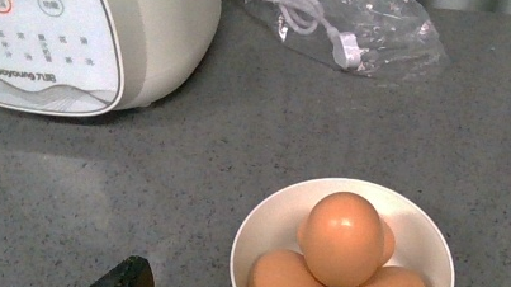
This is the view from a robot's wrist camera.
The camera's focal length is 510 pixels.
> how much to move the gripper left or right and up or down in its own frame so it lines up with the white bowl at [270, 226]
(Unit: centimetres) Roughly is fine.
It's 3 centimetres to the left and 11 centimetres down.
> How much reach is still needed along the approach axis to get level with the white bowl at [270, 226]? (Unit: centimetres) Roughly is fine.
That'd be 16 centimetres.
